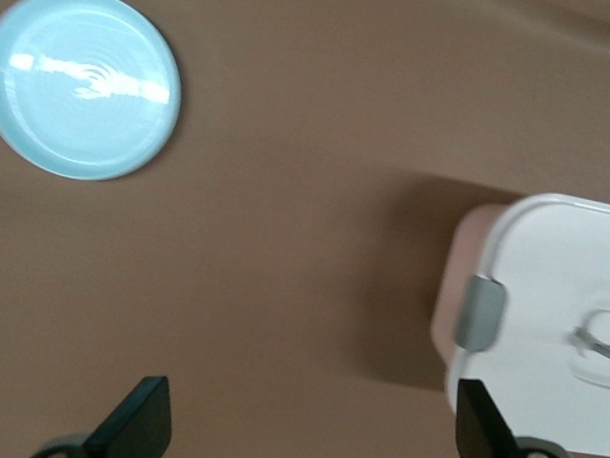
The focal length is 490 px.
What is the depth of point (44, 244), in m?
0.518
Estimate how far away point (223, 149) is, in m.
0.527
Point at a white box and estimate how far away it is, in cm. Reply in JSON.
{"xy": [604, 325], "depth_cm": 44.9}
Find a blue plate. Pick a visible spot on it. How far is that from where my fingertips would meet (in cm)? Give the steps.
Where the fingertips would meet: pixel (312, 406), depth ~ 16.4 cm
Blue plate: pixel (79, 82), depth ~ 49.2 cm
Forward = object depth - fingertip depth = 49.2 - 16.4 = 32.8 cm
Right of the fingertips ~ -25.8 cm
Down from the fingertips ~ -20.4 cm
Straight-line distance = sqrt(forward**2 + right**2 + down**2) = sqrt(32.8**2 + (-25.8)**2 + (-20.4)**2) = 46.5 cm
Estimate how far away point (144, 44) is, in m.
0.491
